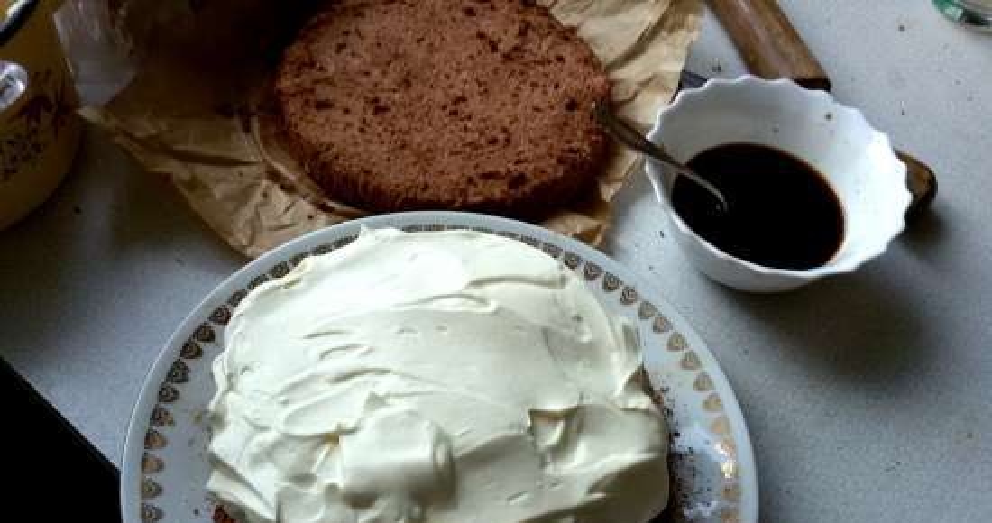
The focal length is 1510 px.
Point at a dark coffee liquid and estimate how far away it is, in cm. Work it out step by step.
Location: (763, 206)
Edge pixels: (680, 177), (843, 237)
Size in the image = √((843 − 680)² + (237 − 177)²) = 174 px
Physical size ≈ 8.4 cm
Distance = focal length × physical size ÷ size in the image = 1510 × 8.4 ÷ 174 = 72.9 cm
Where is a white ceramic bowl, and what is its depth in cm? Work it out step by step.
Location: (799, 137)
Edge pixels: (659, 118), (904, 213)
Size in the image = √((904 − 659)² + (213 − 118)²) = 263 px
Physical size ≈ 13.1 cm
Distance = focal length × physical size ÷ size in the image = 1510 × 13.1 ÷ 263 = 75.2 cm
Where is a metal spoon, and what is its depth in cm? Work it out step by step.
Location: (652, 150)
Edge pixels: (594, 109), (725, 202)
Size in the image = √((725 − 594)² + (202 − 109)²) = 161 px
Physical size ≈ 8.1 cm
Distance = focal length × physical size ÷ size in the image = 1510 × 8.1 ÷ 161 = 76.0 cm
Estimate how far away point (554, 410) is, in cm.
60.7
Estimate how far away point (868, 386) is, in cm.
72.5
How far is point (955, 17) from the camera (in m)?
0.876
